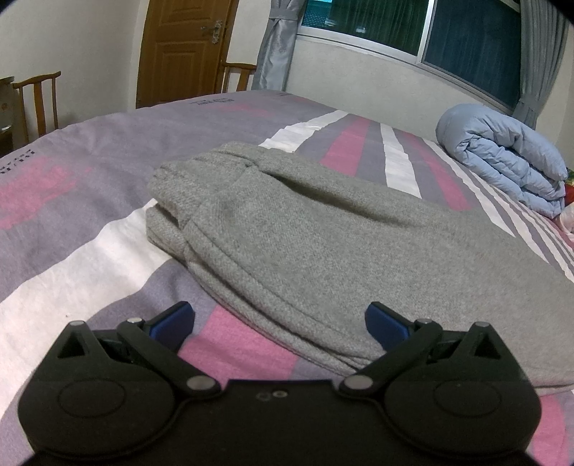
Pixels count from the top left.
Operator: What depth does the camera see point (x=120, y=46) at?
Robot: Roughly 4.4 feet.
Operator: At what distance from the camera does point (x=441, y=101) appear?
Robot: Roughly 4.2 feet.
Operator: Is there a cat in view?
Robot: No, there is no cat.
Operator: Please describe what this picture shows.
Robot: A piece of grey fabric lies across a striped bed in a room with a window, curtains and a brown door, with the gripper's black and blue fingers in the foreground.
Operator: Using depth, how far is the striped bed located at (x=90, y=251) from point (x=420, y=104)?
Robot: Roughly 5.8 feet.
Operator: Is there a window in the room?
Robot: Yes, there is a window in the background.
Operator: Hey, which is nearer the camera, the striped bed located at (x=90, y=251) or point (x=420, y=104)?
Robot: The striped bed located at (x=90, y=251).
